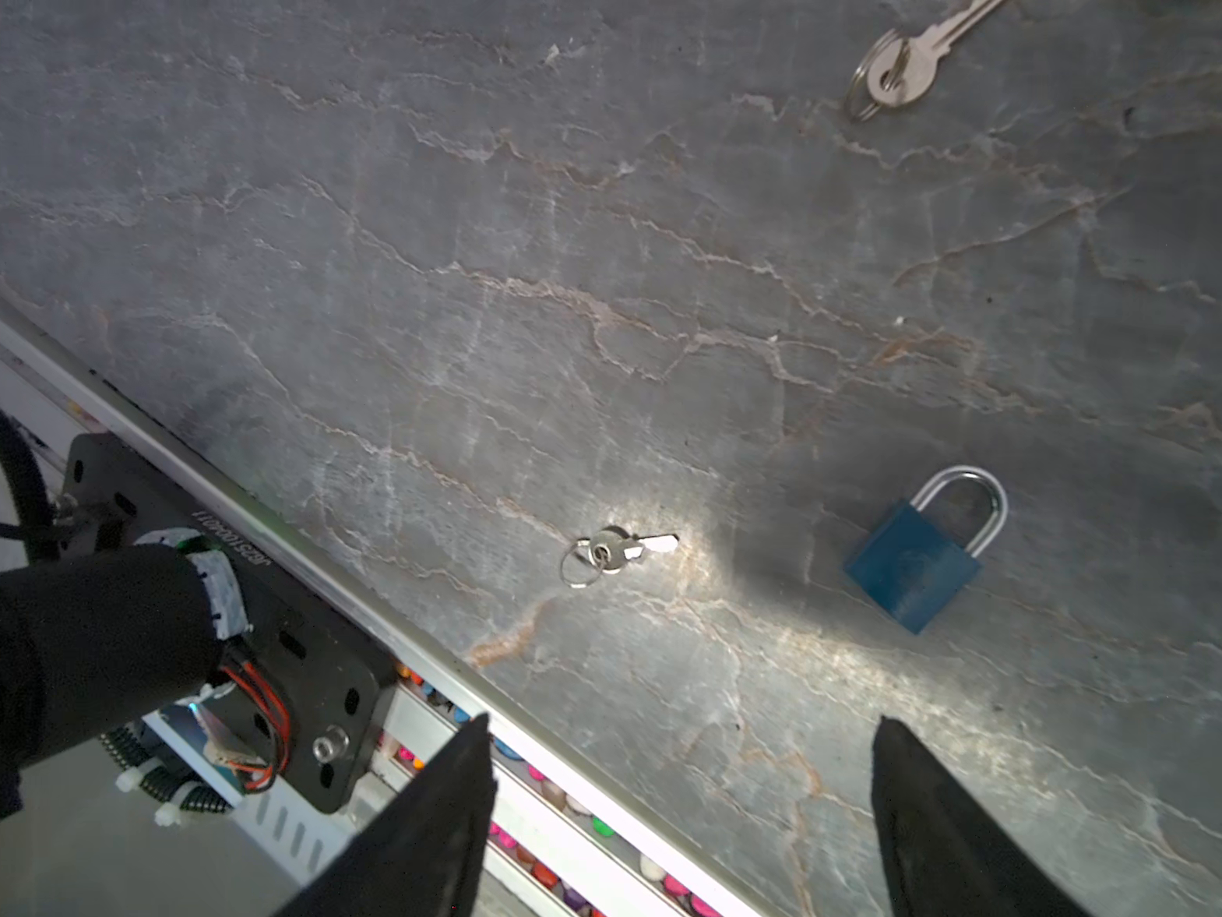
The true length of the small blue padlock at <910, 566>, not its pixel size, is 4.4cm.
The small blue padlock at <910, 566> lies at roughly 13.6cm from the camera.
